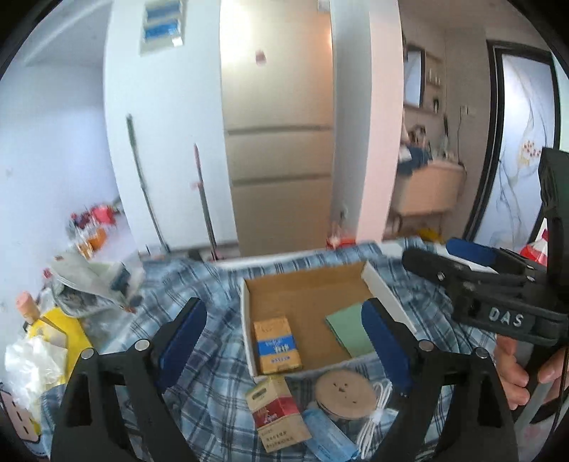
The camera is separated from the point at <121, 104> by 97.9 cm.
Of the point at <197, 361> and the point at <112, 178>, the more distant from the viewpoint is the point at <112, 178>.
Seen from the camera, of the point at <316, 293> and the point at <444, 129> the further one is the point at <444, 129>.
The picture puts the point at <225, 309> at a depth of 35.4 cm.
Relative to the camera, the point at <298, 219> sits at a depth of 118.1 cm.
